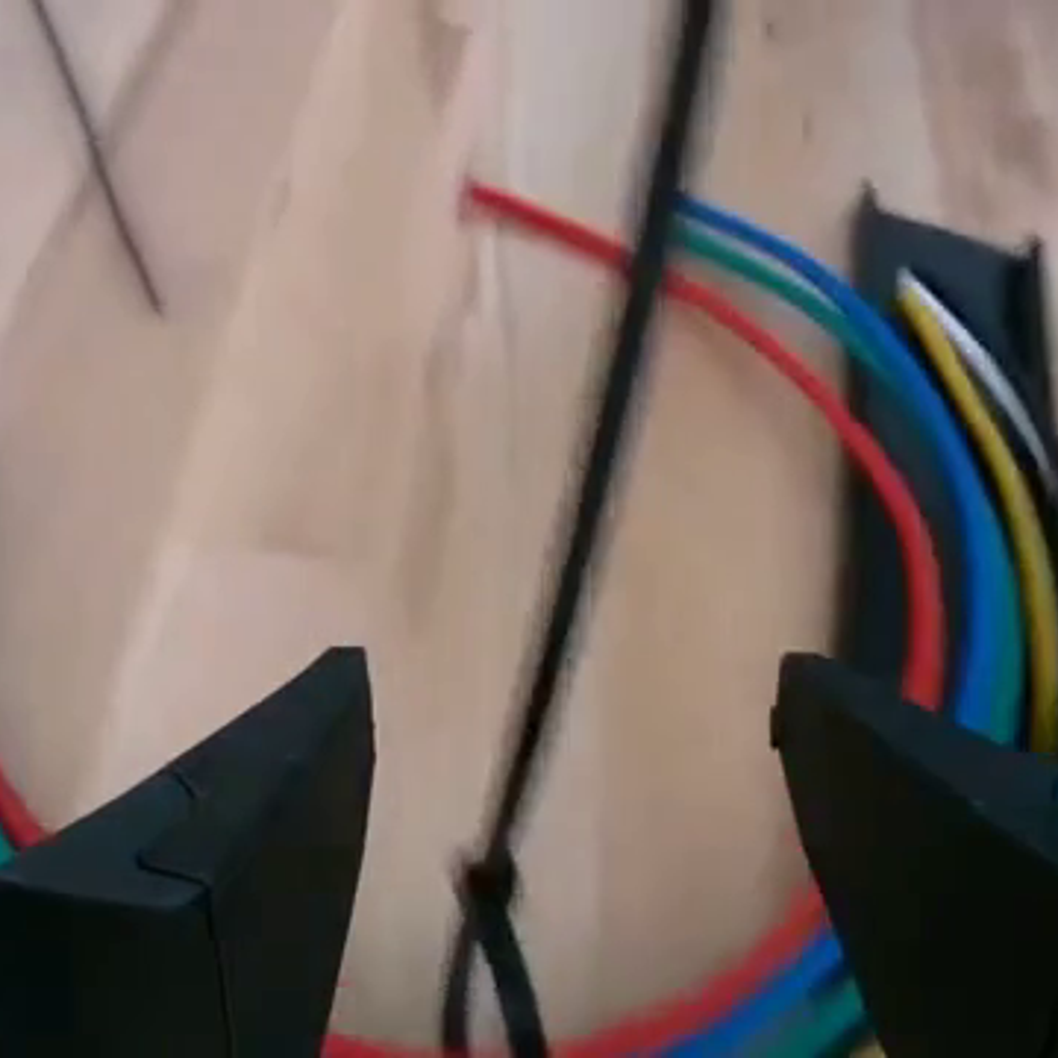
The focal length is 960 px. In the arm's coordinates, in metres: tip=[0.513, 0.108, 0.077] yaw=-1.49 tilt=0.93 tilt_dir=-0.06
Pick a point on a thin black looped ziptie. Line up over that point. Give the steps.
Thin black looped ziptie: at (486, 886)
Where the gripper would land: (496, 848)
Error right in the picture ≈ -0.002 m
Error up in the picture ≈ -0.006 m
Picture right, in the arm's axes = (cos(yaw), sin(yaw)) = (cos(-1.49), sin(-1.49)) = (0.081, -0.997)
Picture up, in the arm's axes = (-sin(yaw), cos(yaw)) = (0.997, 0.081)
Move = error right × picture right + error up × picture up = -0.002 × (0.081, -0.997) + (-0.006) × (0.997, 0.081) = (-0.006, 0.002) m
New position = tip + move = (0.513, 0.108) + (-0.006, 0.002) = (0.507, 0.110) m
Distance to move = √((-0.006)² + 0.002²) = 0.006 m
Lined up already (within 0.02 m)? 0.006 < 0.02, so yes
